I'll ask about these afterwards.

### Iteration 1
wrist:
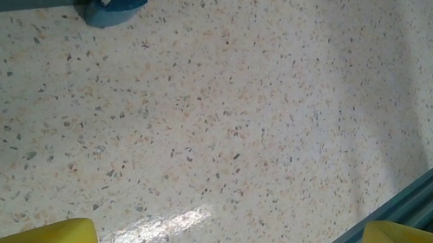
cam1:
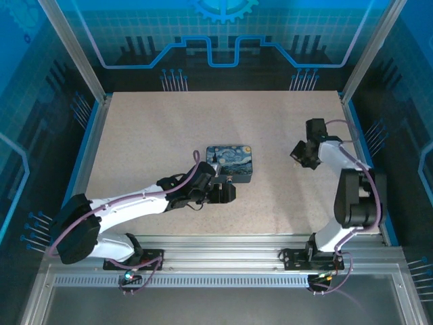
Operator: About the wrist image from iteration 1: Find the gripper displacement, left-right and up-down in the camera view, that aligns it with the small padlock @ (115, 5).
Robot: left by 5.0cm, up by 4.8cm

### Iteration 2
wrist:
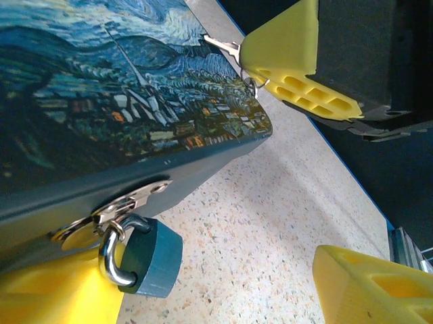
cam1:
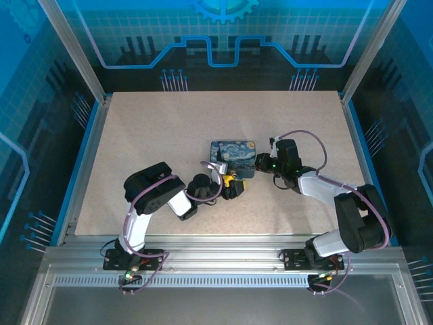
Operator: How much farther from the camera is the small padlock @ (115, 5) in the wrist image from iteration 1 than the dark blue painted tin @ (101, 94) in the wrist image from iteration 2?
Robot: 9.0cm
